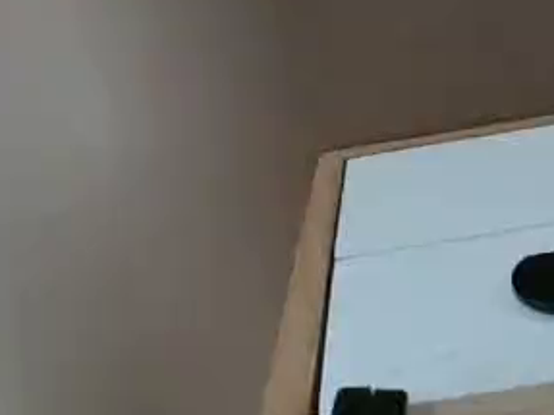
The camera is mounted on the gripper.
Prompt: Give an estimate of the distance between the spot at pixel (468, 49) and the spot at pixel (230, 87).
a: 6.4 centimetres
b: 10.7 centimetres
c: 2.2 centimetres
d: 3.8 centimetres
Response: b

Prompt: how far away is the spot at pixel (470, 80) from the camera in this shot
a: 3.5 centimetres
b: 7.3 centimetres
c: 15.5 centimetres
d: 32.7 centimetres
Response: d

Prompt: closer to camera: the spot at pixel (468, 49) or the spot at pixel (49, 249)?
a: the spot at pixel (468, 49)
b: the spot at pixel (49, 249)
Response: a

Prompt: which one closer to camera, the spot at pixel (230, 87) or the spot at pixel (468, 331)?
a: the spot at pixel (468, 331)
b: the spot at pixel (230, 87)
Response: a

Prompt: Compare the depth of the spot at pixel (249, 101) and the spot at pixel (470, 307); which is closer to the camera?
a: the spot at pixel (249, 101)
b: the spot at pixel (470, 307)
Response: b

